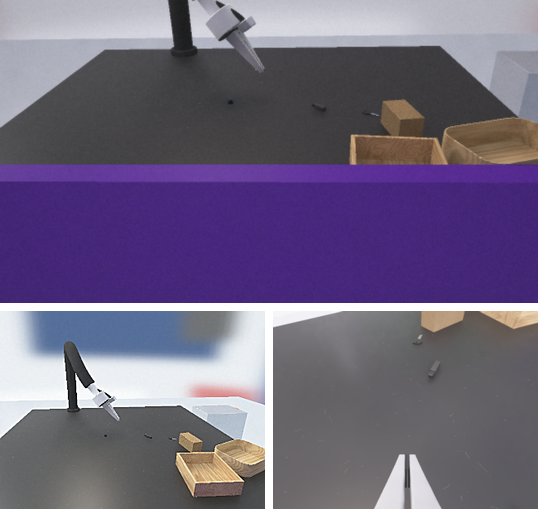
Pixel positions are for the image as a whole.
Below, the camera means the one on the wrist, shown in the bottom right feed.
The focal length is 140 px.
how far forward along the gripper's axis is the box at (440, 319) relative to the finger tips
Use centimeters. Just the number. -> 24.5
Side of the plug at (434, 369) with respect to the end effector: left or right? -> right
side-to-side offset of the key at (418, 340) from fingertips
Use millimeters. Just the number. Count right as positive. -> 26
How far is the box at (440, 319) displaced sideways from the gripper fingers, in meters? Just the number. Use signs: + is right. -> 0.081
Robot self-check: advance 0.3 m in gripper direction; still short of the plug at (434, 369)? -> No.
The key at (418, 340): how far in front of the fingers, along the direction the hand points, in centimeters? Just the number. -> 23.0
